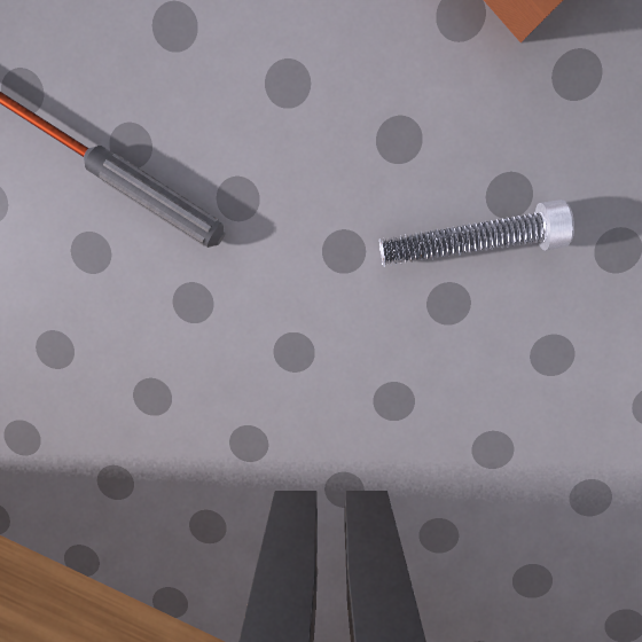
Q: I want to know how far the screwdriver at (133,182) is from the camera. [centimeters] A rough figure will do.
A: 21 centimeters
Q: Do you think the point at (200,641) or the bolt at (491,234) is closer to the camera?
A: the bolt at (491,234)
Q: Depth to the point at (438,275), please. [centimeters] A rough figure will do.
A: 22 centimeters
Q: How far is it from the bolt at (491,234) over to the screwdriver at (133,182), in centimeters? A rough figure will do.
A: 14 centimeters
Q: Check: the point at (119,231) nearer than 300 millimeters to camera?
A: yes
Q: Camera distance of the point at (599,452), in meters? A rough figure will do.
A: 0.23 meters
